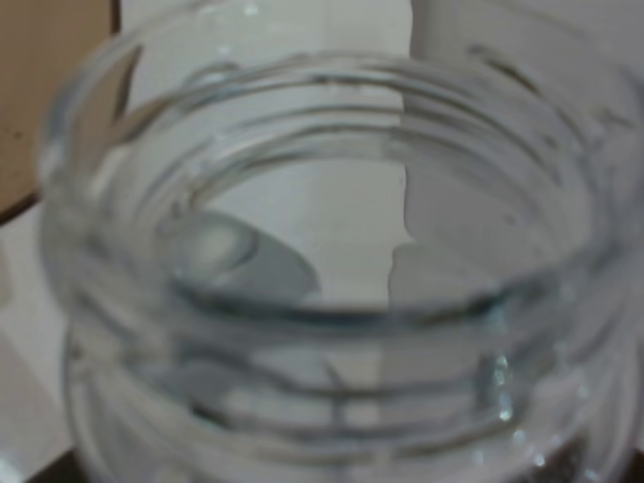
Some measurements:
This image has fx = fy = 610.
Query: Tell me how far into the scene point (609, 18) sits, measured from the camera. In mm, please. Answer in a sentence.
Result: Point (609, 18) sits about 324 mm away.
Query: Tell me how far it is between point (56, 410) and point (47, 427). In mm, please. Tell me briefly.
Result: Close to 7 mm.
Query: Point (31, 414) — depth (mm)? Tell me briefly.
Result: Roughly 215 mm from the viewpoint.
